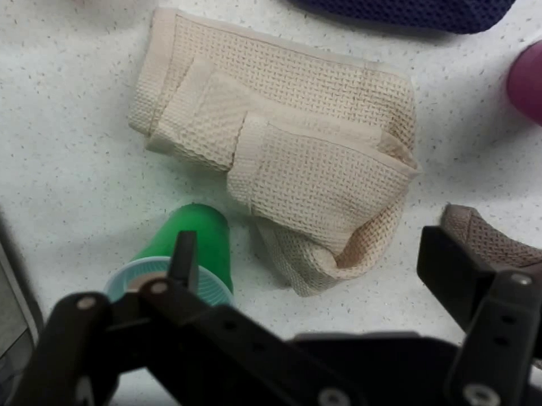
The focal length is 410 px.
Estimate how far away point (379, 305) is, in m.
0.393
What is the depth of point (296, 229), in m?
0.294
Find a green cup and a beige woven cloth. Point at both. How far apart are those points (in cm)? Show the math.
Green cup: at (196, 217), depth ≈ 32.4 cm
Beige woven cloth: at (286, 114), depth ≈ 30.9 cm
Offset in the image plane ≈ 10.4 cm
Depth offset = 32.4 − 30.9 = 1.5 cm
Straight-line distance = √(offset in the image plane² + depth offset²) = √(10.4² + 1.5²) = 10.5 cm
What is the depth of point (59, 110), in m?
0.348
